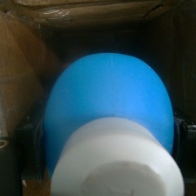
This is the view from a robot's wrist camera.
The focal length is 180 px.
### I wonder if the spot at pixel column 150, row 36 is further away from the camera than the spot at pixel column 1, row 143.
yes

### From where this photo was taken, how far away is the spot at pixel column 170, row 54? Measure in meters. Round it. Number only.
0.12

### The spot at pixel column 194, row 24 and the spot at pixel column 93, row 43: which of them is farther from the lens?
spot at pixel column 93, row 43

### How far away does the spot at pixel column 154, row 14 sit from the point where this was shot? Measure in meters. Round it. Number only.
0.13

### distance camera the spot at pixel column 15, row 17
Measure in meters. Round it. Number only.
0.09

